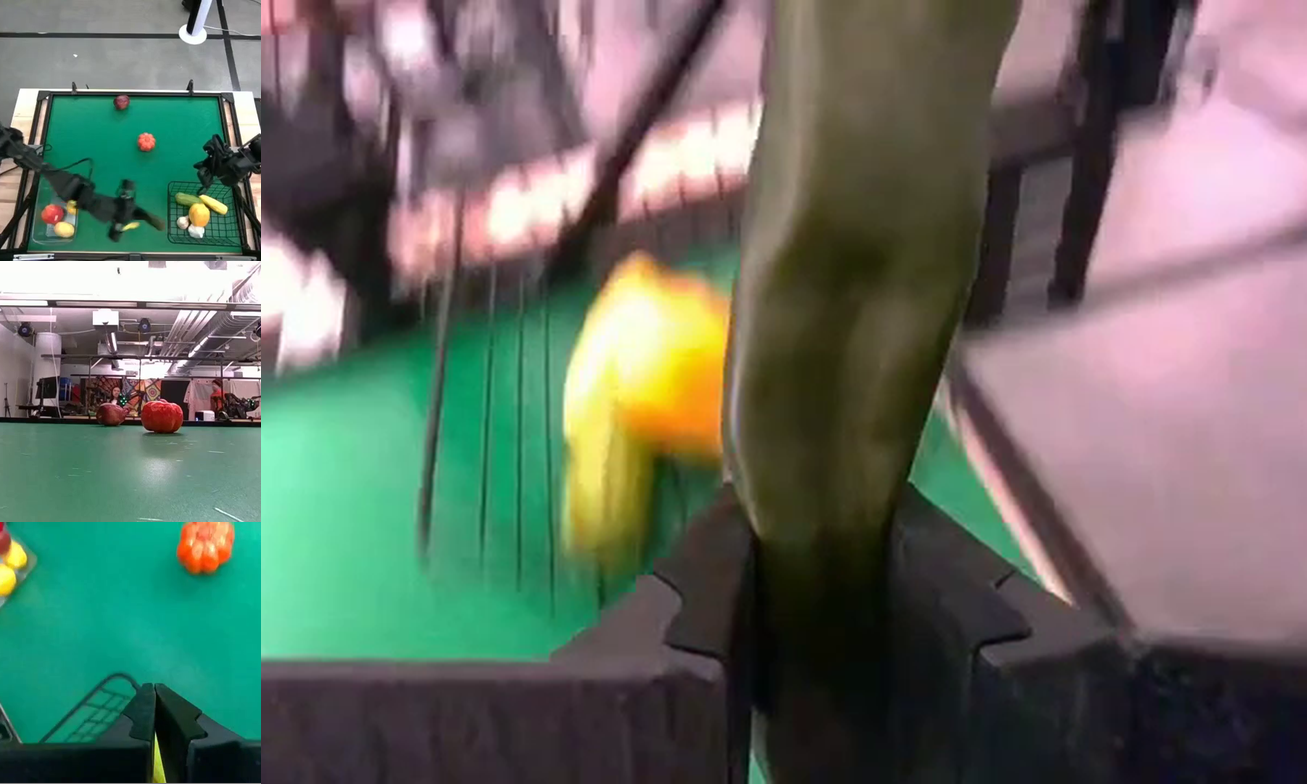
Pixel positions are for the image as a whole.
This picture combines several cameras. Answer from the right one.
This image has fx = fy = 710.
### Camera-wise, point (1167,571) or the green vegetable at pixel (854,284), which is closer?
The green vegetable at pixel (854,284).

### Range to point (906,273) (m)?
0.080 metres.

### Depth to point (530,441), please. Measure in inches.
17.6 inches.

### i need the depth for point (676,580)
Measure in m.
0.072 metres.

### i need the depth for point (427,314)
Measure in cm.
53.5 centimetres.

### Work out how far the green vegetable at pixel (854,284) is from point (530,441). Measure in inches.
16.1 inches.

